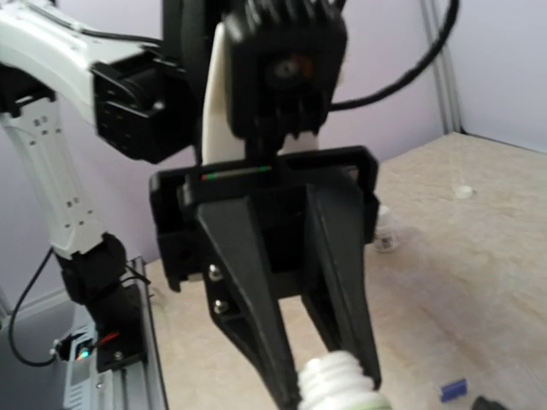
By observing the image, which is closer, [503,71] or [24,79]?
[24,79]

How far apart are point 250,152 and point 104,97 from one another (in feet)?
0.47

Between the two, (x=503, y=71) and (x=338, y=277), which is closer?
(x=338, y=277)

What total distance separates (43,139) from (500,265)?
1.798 feet

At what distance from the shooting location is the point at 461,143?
33.23 inches

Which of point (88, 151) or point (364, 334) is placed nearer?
point (364, 334)

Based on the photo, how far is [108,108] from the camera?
0.907 ft

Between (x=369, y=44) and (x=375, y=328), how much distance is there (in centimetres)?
60.5

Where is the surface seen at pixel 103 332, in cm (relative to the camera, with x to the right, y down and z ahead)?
(-23.3, 18.0, 57.9)

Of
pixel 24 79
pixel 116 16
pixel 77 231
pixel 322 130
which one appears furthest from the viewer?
pixel 322 130

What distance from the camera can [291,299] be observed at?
55.4 centimetres

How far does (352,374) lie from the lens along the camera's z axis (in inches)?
4.86

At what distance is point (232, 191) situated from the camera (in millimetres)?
170

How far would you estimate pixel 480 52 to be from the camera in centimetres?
78.7

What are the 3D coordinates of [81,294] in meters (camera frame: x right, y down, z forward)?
(-0.252, 0.120, 0.552)

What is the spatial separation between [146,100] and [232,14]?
0.16 metres

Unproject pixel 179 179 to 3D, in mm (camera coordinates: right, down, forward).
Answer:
(-38, -11, 180)

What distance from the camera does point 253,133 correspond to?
0.490 feet

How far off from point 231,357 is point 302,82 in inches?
16.38

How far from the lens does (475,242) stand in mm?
538

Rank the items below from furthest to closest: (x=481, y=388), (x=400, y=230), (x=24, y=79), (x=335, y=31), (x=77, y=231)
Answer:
(x=400, y=230)
(x=77, y=231)
(x=24, y=79)
(x=481, y=388)
(x=335, y=31)

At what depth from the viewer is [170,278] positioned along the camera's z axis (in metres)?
0.20

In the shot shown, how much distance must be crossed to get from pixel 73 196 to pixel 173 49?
33.3 cm
